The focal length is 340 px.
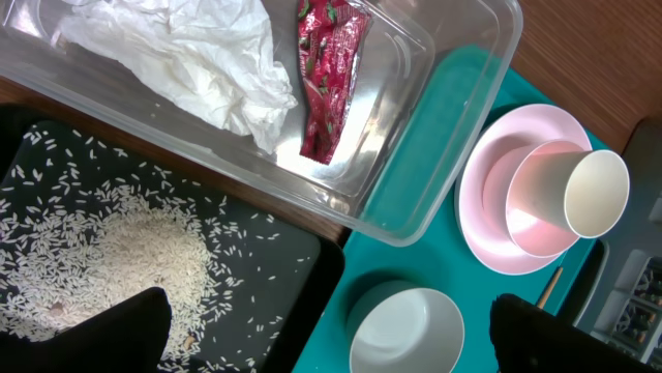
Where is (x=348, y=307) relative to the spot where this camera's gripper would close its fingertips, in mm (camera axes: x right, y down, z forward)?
(16, 88, 247)

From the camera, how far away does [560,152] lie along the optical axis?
0.31 metres

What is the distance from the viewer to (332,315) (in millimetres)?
338

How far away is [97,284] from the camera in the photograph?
0.883 ft

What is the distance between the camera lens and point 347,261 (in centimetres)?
33.3

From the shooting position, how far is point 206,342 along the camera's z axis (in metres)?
0.30

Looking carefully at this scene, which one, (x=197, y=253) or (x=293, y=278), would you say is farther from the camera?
(x=293, y=278)

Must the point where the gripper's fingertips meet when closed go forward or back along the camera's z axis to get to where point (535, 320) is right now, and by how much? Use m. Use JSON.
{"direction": "back", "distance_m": 0.018}

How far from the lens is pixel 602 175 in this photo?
293mm

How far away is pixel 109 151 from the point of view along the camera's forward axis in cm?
25.7

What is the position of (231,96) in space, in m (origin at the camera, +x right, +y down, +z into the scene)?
(-0.075, -0.067, 0.248)

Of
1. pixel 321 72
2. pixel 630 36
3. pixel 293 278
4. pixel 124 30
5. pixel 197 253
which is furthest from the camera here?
pixel 630 36

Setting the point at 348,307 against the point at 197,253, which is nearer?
the point at 197,253

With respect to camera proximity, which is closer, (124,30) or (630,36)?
(124,30)

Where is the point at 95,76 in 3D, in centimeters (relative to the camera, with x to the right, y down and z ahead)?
(-17.5, -8.2, 24.5)

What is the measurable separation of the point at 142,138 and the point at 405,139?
0.22 m

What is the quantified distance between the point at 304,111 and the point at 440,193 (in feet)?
0.44

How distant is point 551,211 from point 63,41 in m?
0.41

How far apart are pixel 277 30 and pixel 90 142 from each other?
16.8 cm

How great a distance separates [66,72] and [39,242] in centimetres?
13.0

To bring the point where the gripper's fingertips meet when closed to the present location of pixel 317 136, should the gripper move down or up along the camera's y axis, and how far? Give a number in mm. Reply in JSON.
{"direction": "up", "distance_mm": 75}

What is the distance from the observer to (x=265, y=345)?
32.4 centimetres

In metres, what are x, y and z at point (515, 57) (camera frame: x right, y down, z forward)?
(0.194, -0.138, 0.354)

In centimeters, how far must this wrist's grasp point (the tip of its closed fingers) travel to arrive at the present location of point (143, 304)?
4.8

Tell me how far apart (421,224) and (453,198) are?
0.14m

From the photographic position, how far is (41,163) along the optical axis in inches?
9.67

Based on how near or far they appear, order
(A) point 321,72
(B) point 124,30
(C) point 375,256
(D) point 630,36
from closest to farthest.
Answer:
1. (B) point 124,30
2. (A) point 321,72
3. (C) point 375,256
4. (D) point 630,36
